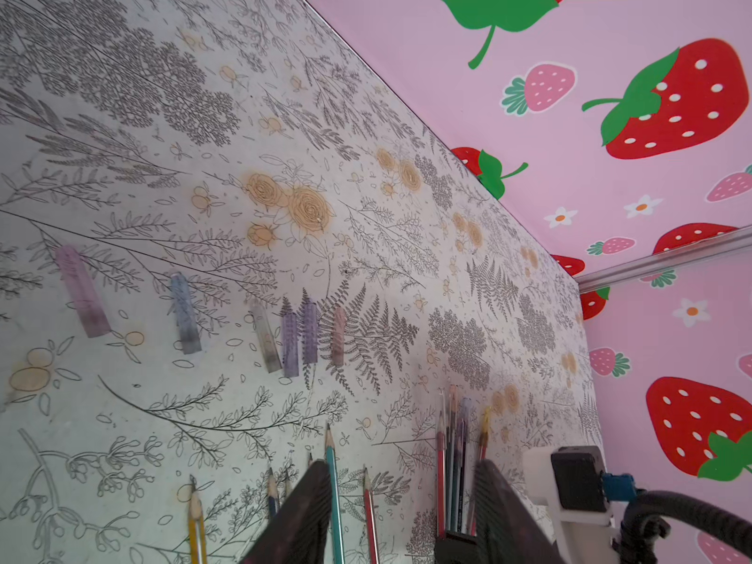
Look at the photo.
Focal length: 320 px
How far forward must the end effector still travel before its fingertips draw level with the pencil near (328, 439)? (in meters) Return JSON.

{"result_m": 0.109}

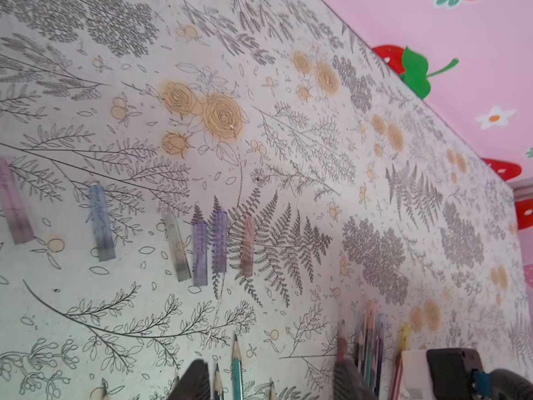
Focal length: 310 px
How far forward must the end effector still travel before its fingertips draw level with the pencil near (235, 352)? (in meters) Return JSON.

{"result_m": 0.097}

